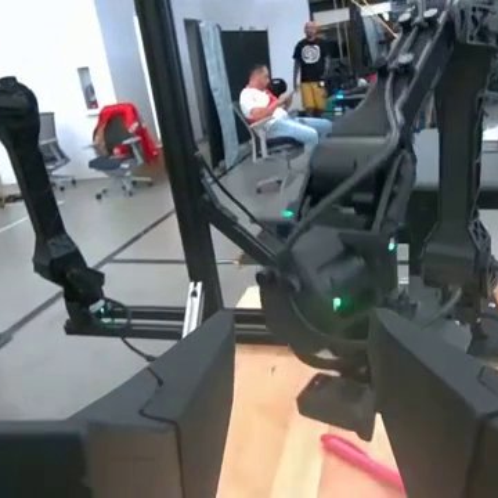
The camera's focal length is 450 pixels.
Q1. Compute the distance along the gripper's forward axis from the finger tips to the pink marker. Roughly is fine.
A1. 281 mm more.

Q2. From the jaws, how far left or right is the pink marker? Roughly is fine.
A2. Probably 75 mm to the right.

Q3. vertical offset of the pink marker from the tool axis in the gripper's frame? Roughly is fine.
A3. It's 311 mm down.

